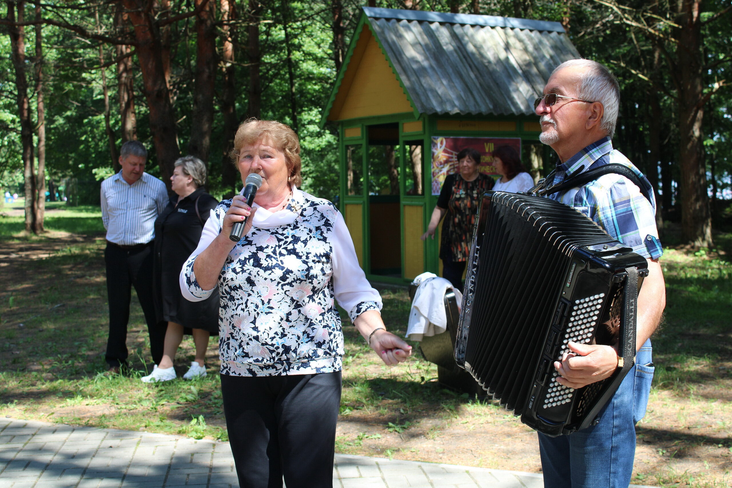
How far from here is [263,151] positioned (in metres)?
2.73

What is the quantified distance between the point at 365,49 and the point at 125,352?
25.1 ft

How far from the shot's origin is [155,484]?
4.01m

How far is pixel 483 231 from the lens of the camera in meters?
2.46

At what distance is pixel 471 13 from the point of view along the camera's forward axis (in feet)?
64.3

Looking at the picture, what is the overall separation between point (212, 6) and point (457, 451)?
1034 centimetres

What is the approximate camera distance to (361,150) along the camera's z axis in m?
12.3

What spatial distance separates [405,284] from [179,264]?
6.35 m

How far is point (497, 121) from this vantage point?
1123 cm

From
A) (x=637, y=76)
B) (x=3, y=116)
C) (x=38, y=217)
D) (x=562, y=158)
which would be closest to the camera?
(x=562, y=158)

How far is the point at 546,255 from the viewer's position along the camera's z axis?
201 cm

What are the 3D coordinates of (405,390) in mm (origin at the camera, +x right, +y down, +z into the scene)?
(335, 1258, 5871)

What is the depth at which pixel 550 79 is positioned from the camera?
230 cm

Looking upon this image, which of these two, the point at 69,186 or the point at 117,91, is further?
the point at 69,186

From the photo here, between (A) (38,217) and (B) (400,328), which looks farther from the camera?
(A) (38,217)

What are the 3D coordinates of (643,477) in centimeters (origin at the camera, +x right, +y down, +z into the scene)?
(166, 140, 409)

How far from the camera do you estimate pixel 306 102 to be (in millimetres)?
27125

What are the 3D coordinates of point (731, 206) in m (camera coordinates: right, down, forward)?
(12.61, -1.29, 23.59)

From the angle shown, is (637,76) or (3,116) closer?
(637,76)

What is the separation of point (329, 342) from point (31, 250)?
19.1 metres

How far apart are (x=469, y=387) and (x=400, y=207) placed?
7.01 m

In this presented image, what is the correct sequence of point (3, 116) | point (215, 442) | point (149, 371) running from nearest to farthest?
point (215, 442) → point (149, 371) → point (3, 116)

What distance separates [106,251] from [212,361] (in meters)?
1.64
